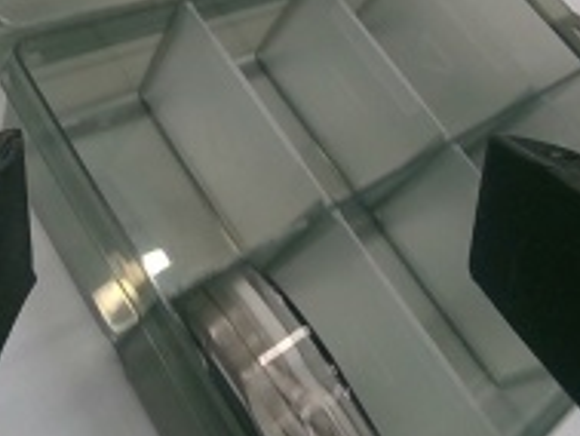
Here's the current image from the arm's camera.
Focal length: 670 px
> What depth would a depth sensor at the camera report for the point at (93, 78)? In centimeters, please. Leave out the unit.
19.1
> What depth would a depth sensor at the camera report for the point at (578, 363)? In centimeters, please. Leave out the unit.
9.2
> What depth would a depth sensor at the camera report for the point at (446, 47)? In centimeters, please. Leave out the unit.
22.9
> What depth would a depth sensor at the camera report for the point at (538, 247)? In centimeters, please. Leave out the unit.
9.7
> What depth would a depth sensor at the camera report for the point at (81, 194)? In centimeters, please. Leave out the unit.
13.2
> What depth would a depth sensor at the camera report for the point at (544, 305)? In centimeters, please. Leave out the unit.
9.7
> Depth estimate for the point at (158, 366), please. In centimeters, please. Leave out the unit.
14.5
